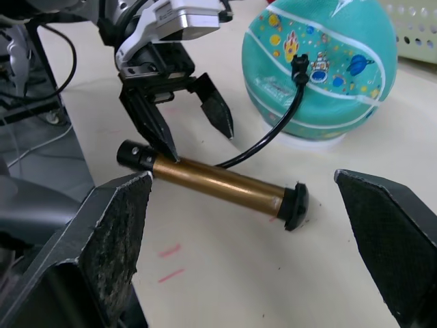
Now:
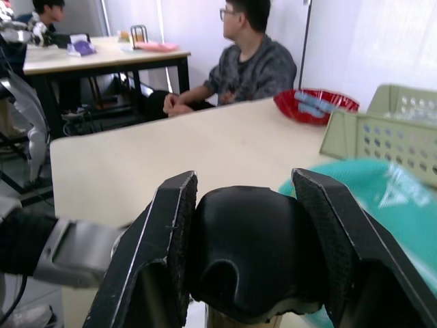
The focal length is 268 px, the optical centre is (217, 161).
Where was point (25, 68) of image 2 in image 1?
out of view
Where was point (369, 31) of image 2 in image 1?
out of view
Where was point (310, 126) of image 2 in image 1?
hidden
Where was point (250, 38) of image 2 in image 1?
out of view
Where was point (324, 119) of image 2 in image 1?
hidden
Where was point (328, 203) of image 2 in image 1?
on the gripper
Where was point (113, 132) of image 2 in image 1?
hidden
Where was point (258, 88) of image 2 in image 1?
out of view
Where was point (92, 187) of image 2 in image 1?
[87, 61]
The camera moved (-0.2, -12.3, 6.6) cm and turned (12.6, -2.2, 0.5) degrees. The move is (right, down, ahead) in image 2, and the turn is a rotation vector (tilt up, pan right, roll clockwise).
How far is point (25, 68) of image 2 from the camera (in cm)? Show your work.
Same point in image 1: out of view, so can't triangulate
Depth ≈ 111.9 cm
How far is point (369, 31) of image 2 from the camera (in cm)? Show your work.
Same point in image 1: out of view, so can't triangulate
Depth ≈ 73.8 cm
